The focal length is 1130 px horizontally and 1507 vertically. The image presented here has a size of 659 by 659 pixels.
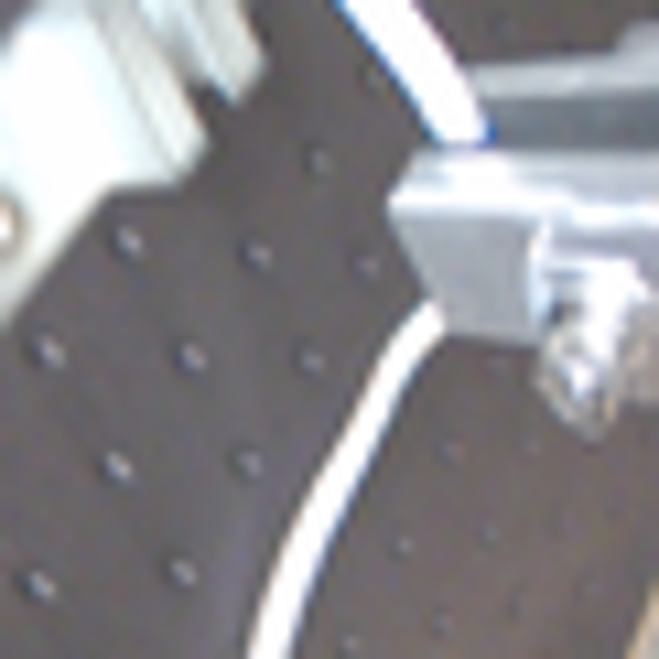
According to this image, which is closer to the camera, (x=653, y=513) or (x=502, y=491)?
(x=502, y=491)

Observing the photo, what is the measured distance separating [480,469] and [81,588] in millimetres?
132

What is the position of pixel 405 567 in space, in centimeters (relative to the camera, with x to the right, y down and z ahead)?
(2.1, 4.8, 30.5)

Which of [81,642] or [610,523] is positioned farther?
[610,523]

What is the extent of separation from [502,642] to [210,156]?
0.500ft

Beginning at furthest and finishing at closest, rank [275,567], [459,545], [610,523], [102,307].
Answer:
[610,523]
[459,545]
[275,567]
[102,307]

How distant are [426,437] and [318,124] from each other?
0.07m

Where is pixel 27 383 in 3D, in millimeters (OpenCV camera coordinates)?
(-61, 9, 225)

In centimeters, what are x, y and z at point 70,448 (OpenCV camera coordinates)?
(-5.4, 1.9, 23.3)

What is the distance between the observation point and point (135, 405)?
0.799 feet

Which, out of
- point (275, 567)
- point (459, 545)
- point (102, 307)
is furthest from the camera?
point (459, 545)

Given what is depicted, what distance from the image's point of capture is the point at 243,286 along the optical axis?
263 mm

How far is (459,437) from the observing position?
318 millimetres

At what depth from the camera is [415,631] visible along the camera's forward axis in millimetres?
310

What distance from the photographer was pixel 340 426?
0.29 meters

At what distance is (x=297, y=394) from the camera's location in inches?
10.85

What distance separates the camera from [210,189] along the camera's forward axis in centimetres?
25.5

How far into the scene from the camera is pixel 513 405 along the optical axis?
0.34 metres

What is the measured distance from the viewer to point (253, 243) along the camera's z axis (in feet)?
0.87

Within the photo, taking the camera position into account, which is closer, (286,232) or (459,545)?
(286,232)

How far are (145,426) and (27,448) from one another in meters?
0.03

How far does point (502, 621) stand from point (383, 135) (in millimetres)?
119

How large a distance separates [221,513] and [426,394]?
2.82 inches
